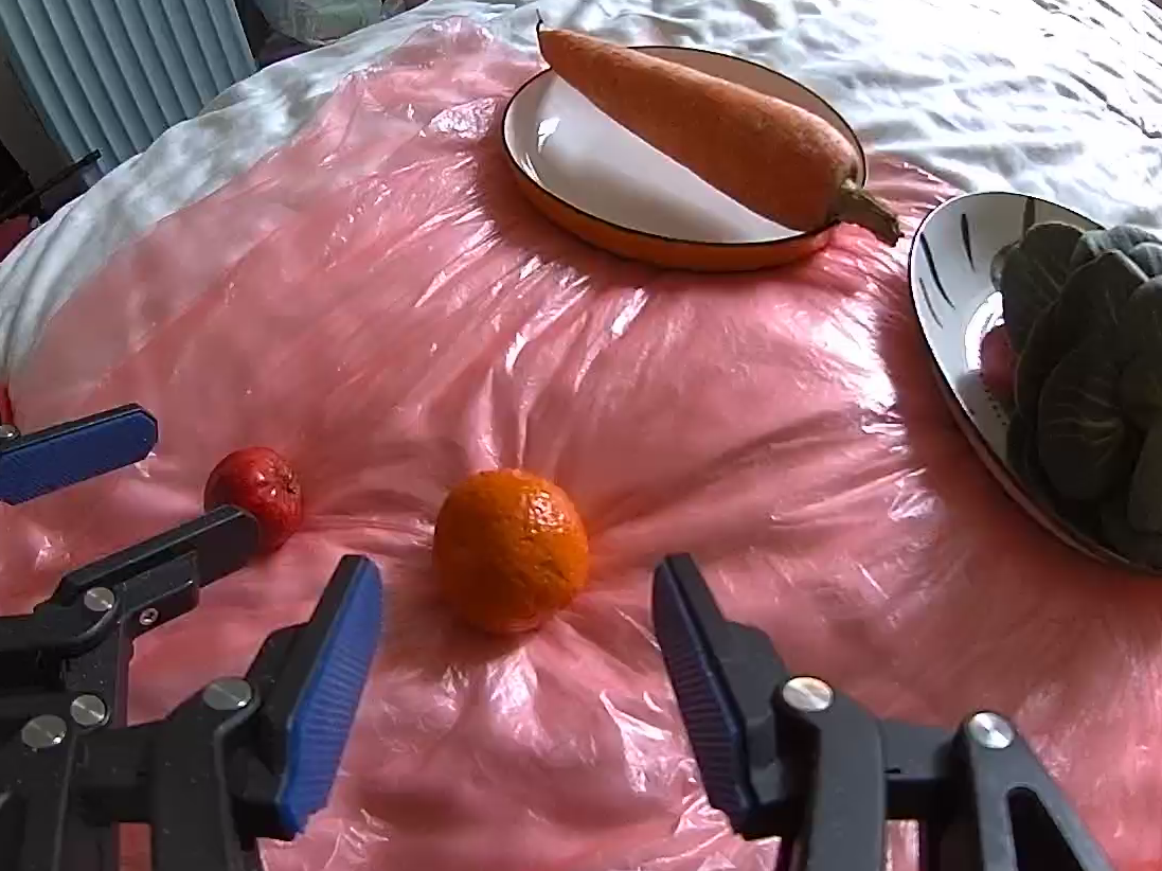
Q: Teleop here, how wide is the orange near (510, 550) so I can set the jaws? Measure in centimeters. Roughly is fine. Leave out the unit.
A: 4
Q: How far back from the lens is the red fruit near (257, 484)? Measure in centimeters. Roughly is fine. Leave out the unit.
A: 19
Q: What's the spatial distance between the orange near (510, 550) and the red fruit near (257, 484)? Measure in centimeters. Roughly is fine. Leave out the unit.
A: 8
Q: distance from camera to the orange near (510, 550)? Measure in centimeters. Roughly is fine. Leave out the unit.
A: 16
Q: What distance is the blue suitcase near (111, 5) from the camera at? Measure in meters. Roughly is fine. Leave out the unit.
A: 0.89
